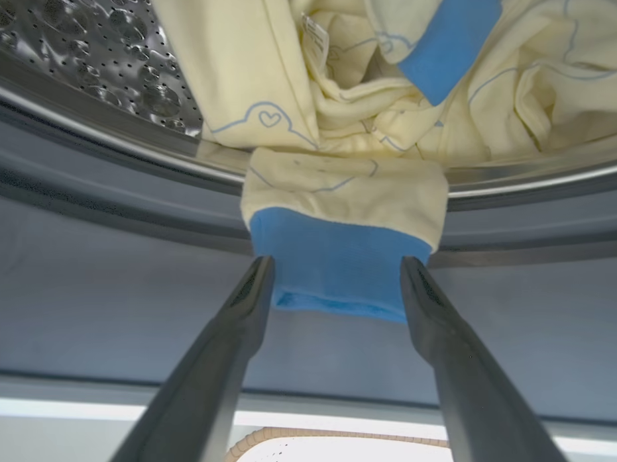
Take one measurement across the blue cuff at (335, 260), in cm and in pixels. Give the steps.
Physical size: about 3.5 cm
Opposite edges: (325, 311), (343, 224)
Size in pixels = sqrt((343 - 325)^2 + (311 - 224)^2) = 89 px
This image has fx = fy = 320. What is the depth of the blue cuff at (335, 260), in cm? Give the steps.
Distance = focal length * physical size / size in pixels = 320 * 3.5 / 89 = 12.6 cm
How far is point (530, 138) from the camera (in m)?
0.163
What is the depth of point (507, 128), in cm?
16.8
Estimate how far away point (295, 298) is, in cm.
12.8
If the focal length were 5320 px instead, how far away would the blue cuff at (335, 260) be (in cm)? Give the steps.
Distance = focal length * physical size / size in pixels = 5320 * 3.5 / 89 = 209.2 cm
